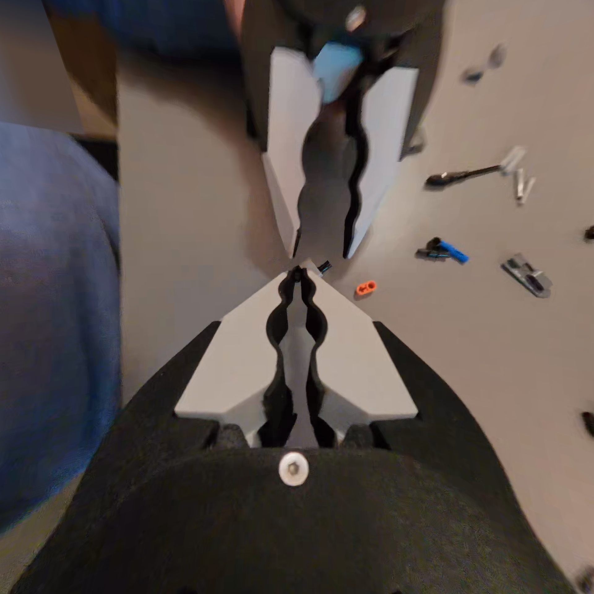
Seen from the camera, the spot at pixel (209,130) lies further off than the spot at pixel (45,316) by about 7.1 cm.
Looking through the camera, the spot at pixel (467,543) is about 4.1 cm away.
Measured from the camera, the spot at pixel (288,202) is 14.5 cm away.
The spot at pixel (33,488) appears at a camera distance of 17.2 cm.
